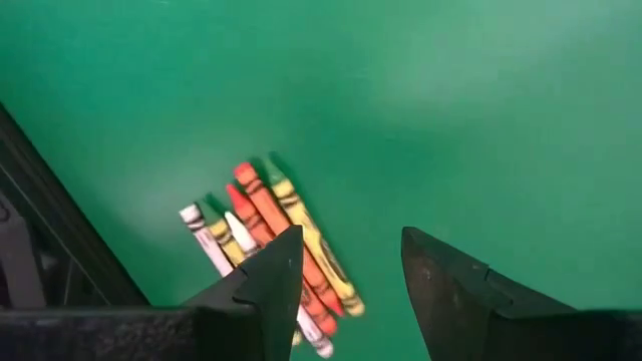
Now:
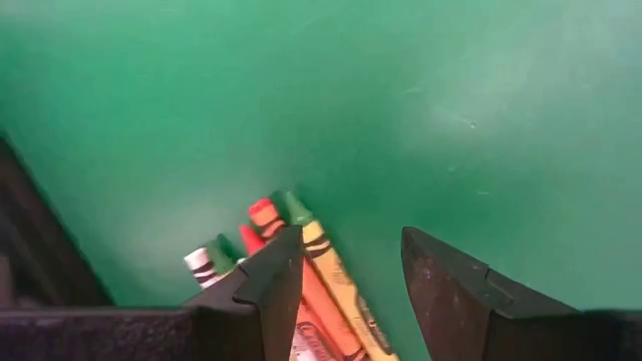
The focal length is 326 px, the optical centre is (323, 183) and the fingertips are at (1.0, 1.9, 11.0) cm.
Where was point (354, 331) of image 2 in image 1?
[318, 265]
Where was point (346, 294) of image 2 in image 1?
[312, 237]
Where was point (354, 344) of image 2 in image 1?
[319, 276]
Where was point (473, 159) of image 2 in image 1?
[417, 124]
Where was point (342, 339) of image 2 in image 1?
[309, 272]
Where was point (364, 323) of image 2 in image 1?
[326, 258]
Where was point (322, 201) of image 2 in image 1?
[293, 161]
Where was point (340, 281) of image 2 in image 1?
[307, 227]
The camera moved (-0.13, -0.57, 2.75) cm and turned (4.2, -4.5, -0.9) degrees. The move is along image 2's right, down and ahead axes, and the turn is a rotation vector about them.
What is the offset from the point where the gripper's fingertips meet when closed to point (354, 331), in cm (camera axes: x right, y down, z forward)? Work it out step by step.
Match in image 1: (318, 265)
Lens distortion: small
Without the rotation = (318, 265) rotated by (-4.2, 4.5, 0.9) degrees = (342, 291)
Parallax in y = 291 - 331 = -40 px
Pixels from centre = 291 - 183 = 108 px
Depth = (focal length * move down - pixels from centre * move ahead) / parallax = (326 * (-0.57) - 108 * 2.75) / (-40) = (-185.82 - 297) / (-40) = -482.82 / (-40) = 12.1 cm
Right of the camera = (x - centre x) * depth / focal length = (354 - 323) * 12.1 / 326 = 1.2 cm
Down from the camera = (y - centre y) * depth / focal length = (331 - 183) * 12.1 / 326 = 5.5 cm
Offset = (right, down, depth) - fingertips = (1.2, 5.5, 12.1) - (1.0, 1.9, 11.0) = (0.2, 3.6, 1.1) cm
Between the fingers? no
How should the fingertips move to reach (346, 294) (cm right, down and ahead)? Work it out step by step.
Match in image 1: (312, 237)
Lens distortion: small
Without the rotation = (312, 237) rotated by (-4.2, 4.5, 0.9) degrees = (337, 262)
Parallax in y = 262 - 294 = -32 px
Pixels from centre = 262 - 183 = 79 px
Depth = (focal length * move down - pixels from centre * move ahead) / parallax = (326 * (-0.57) - 79 * 2.75) / (-32) = (-185.82 - 217.25) / (-32) = -403.07 / (-32) = 12.6 cm
Right of the camera = (x - centre x) * depth / focal length = (346 - 323) * 12.6 / 326 = 0.9 cm
Down from the camera = (y - centre y) * depth / focal length = (294 - 183) * 12.6 / 326 = 4.3 cm
Offset = (right, down, depth) - fingertips = (0.9, 4.3, 12.6) - (1.0, 1.9, 11.0) = (-0.1, 2.4, 1.6) cm
Between the fingers? no
